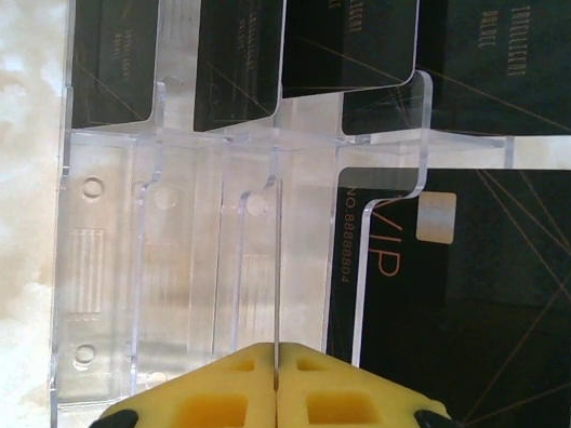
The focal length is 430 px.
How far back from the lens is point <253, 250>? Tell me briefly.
About 0.176 m from the camera.
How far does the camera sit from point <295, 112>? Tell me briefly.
Around 0.179 m.
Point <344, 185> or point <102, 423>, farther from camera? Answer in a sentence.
Point <344, 185> is farther.
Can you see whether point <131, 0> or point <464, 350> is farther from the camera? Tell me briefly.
point <131, 0>
